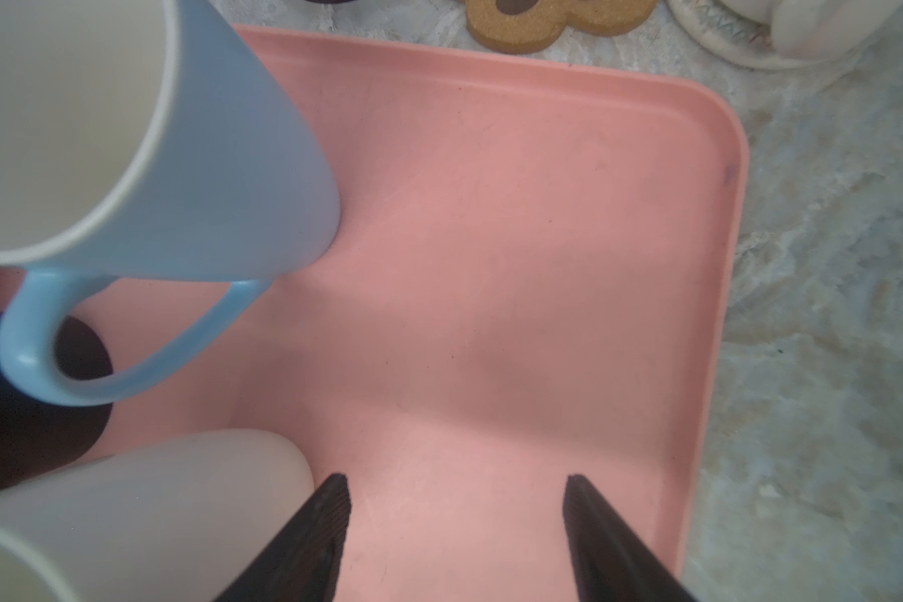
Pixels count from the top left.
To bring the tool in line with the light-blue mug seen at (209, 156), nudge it left.
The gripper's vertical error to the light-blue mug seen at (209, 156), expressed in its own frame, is 3.2in up.
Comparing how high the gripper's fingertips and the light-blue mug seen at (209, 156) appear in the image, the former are lower.
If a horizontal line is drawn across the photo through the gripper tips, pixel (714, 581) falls below it.
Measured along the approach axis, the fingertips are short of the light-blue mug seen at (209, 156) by 1.2in.
